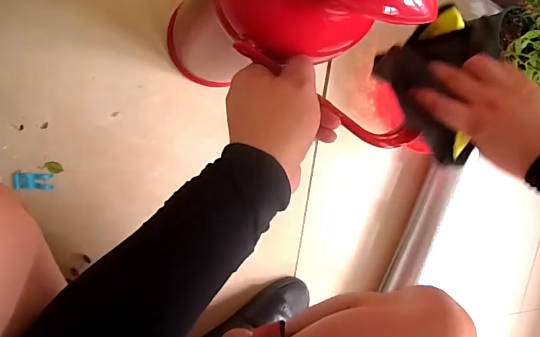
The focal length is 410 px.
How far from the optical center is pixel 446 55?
0.355 meters

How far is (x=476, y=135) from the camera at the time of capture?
330 mm

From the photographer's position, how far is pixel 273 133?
0.284 m

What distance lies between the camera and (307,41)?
13.04 inches

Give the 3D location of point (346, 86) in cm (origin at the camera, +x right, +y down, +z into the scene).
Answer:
(12.9, -14.4, 68.7)

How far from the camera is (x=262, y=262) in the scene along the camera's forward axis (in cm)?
68.5

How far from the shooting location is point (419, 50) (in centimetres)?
36.9

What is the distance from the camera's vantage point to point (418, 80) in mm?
363

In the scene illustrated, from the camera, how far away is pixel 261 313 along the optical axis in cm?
64.9

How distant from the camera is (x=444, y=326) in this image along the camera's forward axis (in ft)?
1.031

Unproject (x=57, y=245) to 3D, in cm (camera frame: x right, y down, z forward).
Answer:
(-32.9, 10.6, 55.8)
